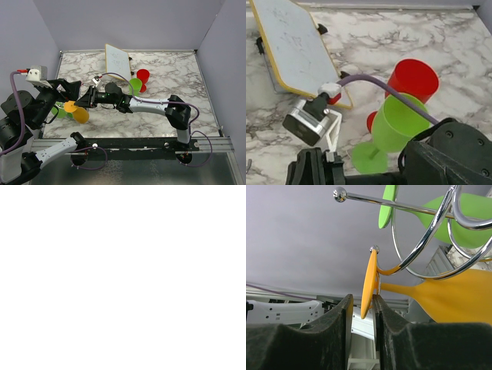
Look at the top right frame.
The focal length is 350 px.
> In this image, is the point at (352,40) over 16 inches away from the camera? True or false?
True.
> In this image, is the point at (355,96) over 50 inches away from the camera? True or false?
False.
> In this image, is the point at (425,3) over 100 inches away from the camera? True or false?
False.
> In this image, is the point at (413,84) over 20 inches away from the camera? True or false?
True.
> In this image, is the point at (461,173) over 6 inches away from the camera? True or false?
False.
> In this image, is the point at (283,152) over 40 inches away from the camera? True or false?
False.
